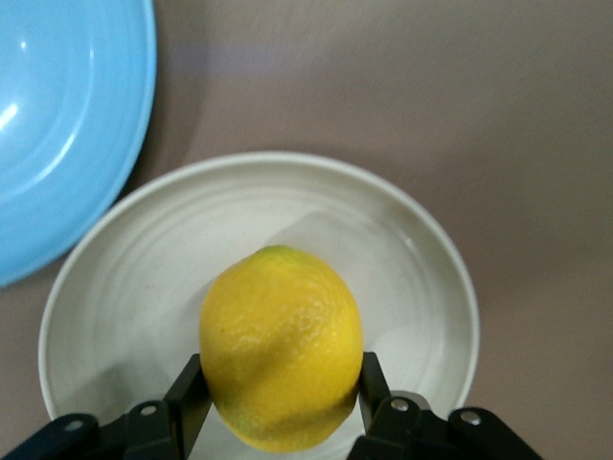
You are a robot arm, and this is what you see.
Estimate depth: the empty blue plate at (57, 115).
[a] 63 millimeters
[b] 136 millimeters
b

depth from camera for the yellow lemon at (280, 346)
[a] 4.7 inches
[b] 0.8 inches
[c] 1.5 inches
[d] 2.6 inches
a

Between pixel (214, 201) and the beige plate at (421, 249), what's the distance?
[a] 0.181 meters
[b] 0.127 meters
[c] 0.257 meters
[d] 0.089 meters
d

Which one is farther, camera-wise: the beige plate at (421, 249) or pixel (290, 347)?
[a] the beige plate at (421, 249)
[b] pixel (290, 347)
a

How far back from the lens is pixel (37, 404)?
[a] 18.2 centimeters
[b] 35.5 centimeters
a

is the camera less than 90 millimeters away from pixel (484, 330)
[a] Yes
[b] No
b

